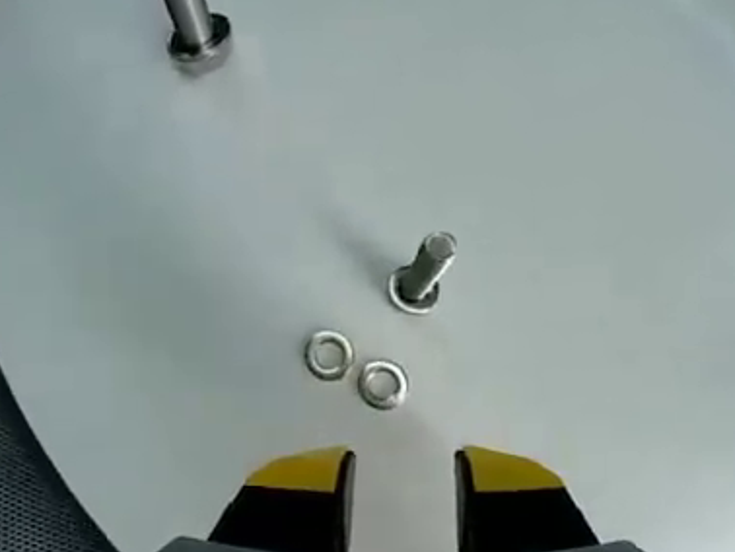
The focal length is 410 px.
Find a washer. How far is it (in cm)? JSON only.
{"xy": [327, 337], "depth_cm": 15.3}
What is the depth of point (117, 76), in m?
0.18
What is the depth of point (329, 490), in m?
0.08
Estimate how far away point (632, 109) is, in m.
0.20
